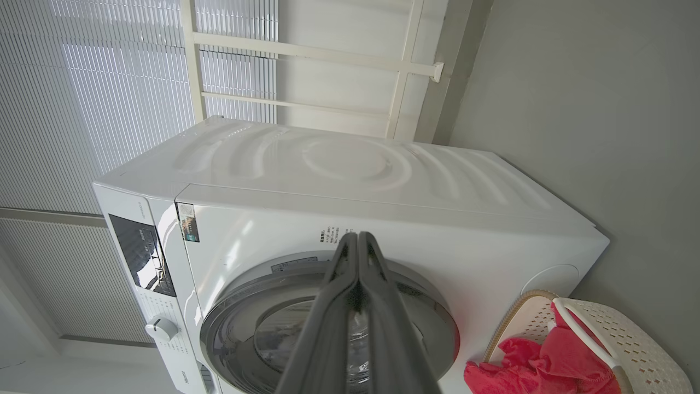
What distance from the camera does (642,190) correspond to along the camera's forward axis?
403 mm

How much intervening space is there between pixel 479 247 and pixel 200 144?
21.42 inches

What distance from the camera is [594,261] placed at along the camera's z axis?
42.8 centimetres

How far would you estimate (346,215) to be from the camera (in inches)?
15.41

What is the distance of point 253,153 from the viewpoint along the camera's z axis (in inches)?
20.68

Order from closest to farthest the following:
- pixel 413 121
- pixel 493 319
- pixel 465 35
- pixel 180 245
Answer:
pixel 180 245
pixel 493 319
pixel 465 35
pixel 413 121

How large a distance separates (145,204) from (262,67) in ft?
3.039

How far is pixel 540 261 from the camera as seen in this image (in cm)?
42.8

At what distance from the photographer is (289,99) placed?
1193 millimetres

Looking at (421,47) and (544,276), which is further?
(421,47)

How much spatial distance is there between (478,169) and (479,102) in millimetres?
481

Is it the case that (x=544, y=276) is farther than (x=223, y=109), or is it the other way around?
(x=223, y=109)

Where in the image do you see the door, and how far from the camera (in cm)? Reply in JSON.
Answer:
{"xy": [437, 328], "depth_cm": 44.4}

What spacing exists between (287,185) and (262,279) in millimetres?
151

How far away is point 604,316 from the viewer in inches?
13.41

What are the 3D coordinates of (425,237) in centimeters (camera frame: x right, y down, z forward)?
(11.7, 6.1, 40.6)

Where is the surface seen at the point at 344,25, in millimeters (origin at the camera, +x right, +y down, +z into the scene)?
(-18, -700, 1078)

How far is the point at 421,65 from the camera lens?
108.0cm
